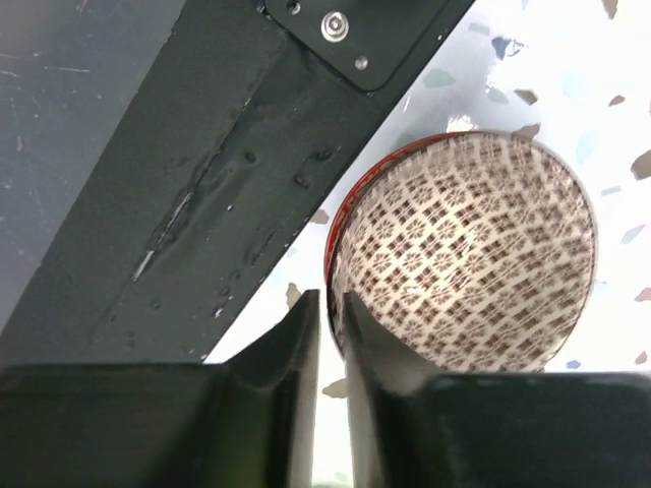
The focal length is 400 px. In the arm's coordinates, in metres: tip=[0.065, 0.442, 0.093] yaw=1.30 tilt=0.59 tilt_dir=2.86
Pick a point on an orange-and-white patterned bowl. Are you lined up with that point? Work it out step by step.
Orange-and-white patterned bowl: at (462, 239)
Spot straight below the gripper: (329, 239)
Gap right in the image ≈ 0.058 m
Gap up in the image ≈ 0.014 m
Image right, in the arm's axes = (cos(yaw), sin(yaw)) = (cos(1.30), sin(1.30)) = (0.267, 0.964)
Image up, in the arm's axes = (-sin(yaw), cos(yaw)) = (-0.964, 0.267)
Move = gap right × image right + gap up × image up = 0.058 × (0.267, 0.964) + 0.014 × (-0.964, 0.267) = (0.002, 0.060) m
Goal = tip + move = (0.065, 0.442) + (0.002, 0.060) = (0.067, 0.502) m
Length of the move = √(0.002² + 0.060²) = 0.060 m
Lined up (within 0.02 m)? 0.060 ≥ 0.02, so no
